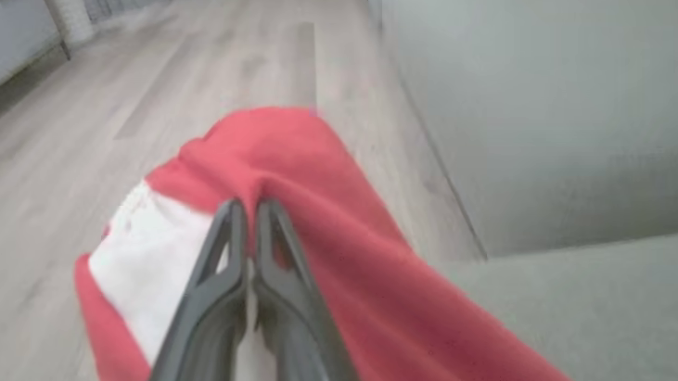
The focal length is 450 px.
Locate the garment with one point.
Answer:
(305,190)

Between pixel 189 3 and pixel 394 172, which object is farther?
pixel 189 3

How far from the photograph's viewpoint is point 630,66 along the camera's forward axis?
0.59 metres

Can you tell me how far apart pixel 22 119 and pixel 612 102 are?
2.12 metres

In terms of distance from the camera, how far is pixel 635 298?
0.32 meters

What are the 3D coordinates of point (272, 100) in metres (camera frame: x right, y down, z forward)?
(-0.227, -0.308, 1.529)

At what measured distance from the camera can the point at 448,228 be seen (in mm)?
946

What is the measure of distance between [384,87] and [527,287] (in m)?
1.21

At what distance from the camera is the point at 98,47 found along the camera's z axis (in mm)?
2597

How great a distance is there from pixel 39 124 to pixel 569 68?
6.191ft

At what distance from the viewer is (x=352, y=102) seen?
4.699 ft

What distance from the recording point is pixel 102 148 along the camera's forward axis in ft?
4.72

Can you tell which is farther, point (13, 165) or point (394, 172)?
point (13, 165)

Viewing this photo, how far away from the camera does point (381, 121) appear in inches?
51.67

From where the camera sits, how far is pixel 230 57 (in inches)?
77.64

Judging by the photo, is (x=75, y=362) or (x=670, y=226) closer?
(x=670, y=226)

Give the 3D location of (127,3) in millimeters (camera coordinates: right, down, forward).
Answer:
(-1671, -1507, 3326)

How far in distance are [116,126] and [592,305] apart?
5.286ft
